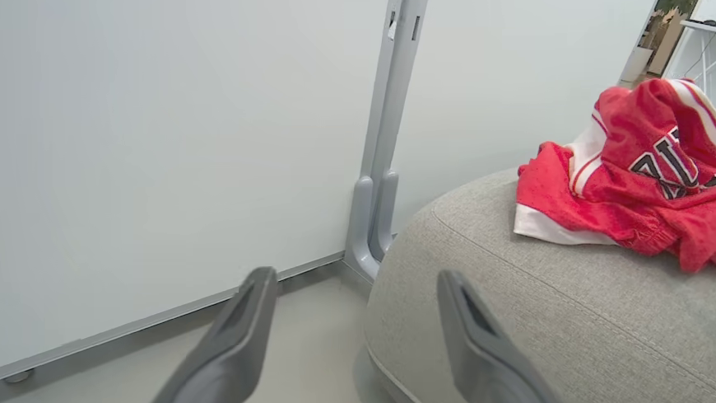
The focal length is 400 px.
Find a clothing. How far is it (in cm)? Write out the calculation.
Pixel: (640, 199)
Edge pixels: (635, 251), (672, 80)
Apparent size = sqrt((672 - 635)^2 + (251 - 80)^2) = 175 px
Real size: about 14.9 cm
Distance = focal length * real size / apparent size = 400 * 14.9 / 175 = 34.1 cm
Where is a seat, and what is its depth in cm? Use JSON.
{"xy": [640, 372], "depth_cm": 31.3}
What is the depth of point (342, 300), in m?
0.80
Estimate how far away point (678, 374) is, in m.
0.30
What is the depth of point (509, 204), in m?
0.45
